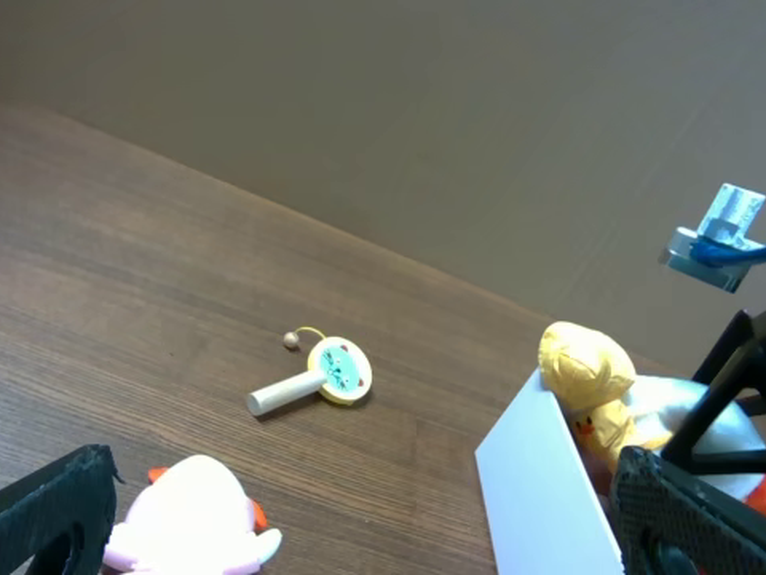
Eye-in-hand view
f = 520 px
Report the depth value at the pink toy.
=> 20.7 centimetres
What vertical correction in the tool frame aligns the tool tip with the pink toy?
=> down: 10.7 centimetres
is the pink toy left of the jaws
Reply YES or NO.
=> YES
